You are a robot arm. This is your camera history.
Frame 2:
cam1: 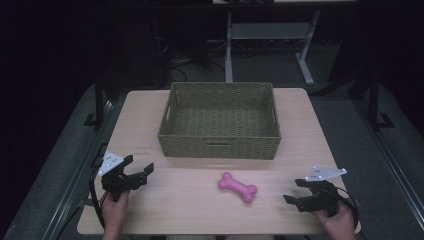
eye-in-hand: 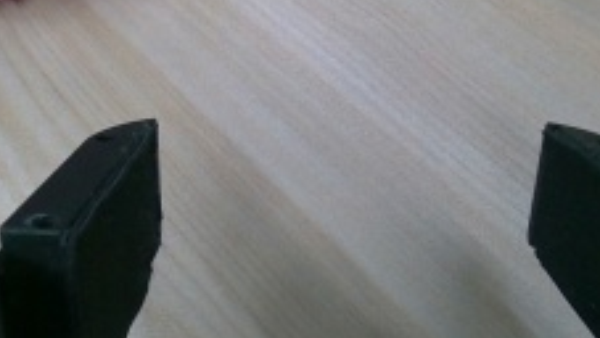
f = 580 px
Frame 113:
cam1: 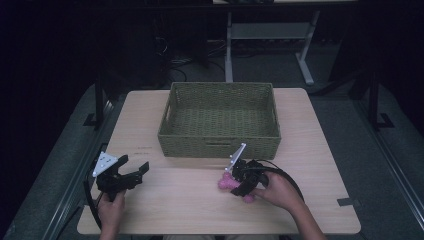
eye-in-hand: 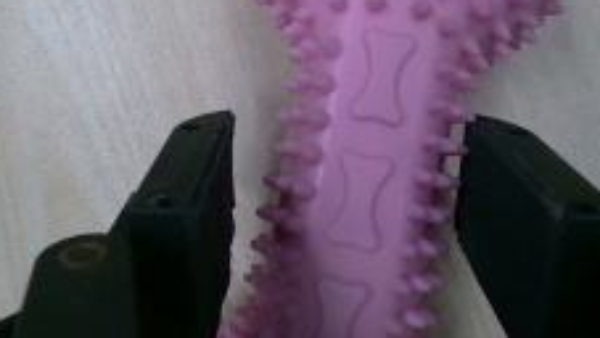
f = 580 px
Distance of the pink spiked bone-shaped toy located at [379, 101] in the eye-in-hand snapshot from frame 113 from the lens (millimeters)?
94
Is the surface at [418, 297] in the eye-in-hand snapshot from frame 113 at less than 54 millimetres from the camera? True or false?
False.
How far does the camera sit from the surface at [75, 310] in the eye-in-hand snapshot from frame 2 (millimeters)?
67
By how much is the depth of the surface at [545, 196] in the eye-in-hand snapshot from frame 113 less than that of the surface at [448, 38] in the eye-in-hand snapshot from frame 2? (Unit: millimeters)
74
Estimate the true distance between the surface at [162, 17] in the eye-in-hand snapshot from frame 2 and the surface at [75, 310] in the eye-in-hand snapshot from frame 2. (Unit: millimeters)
107
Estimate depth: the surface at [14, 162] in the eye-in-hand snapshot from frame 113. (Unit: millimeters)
125
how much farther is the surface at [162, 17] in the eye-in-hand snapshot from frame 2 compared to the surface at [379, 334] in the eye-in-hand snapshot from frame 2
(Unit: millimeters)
34
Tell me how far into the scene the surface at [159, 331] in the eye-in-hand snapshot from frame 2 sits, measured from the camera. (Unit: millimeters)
126
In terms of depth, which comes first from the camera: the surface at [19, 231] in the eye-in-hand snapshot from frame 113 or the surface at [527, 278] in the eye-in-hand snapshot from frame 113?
surface at [527, 278] in the eye-in-hand snapshot from frame 113
